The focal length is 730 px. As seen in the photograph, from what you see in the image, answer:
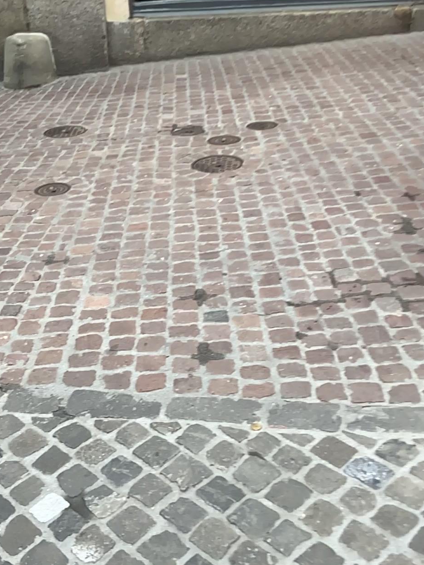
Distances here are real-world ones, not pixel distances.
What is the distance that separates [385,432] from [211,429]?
0.48 metres

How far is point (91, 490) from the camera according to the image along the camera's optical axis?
185 cm

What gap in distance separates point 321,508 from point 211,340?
828 millimetres

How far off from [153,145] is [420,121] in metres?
1.64

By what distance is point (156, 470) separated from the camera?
190 cm

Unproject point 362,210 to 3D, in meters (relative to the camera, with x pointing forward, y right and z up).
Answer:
(3.41, 0.69, 0.33)

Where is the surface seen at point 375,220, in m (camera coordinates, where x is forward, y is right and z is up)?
(3.29, 0.72, 0.27)

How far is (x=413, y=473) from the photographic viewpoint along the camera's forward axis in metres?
1.85

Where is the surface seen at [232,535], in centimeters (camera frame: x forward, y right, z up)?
(170, 5, -60)

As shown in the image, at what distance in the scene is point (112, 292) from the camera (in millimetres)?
2820

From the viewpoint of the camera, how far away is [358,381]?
2.21 meters

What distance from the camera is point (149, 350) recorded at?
7.95 feet

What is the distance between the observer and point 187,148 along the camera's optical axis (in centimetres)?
446

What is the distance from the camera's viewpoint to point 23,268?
10.0 ft

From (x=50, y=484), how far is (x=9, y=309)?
3.33 feet

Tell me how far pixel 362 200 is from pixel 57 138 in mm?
2320

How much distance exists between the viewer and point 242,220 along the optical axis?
11.2 feet
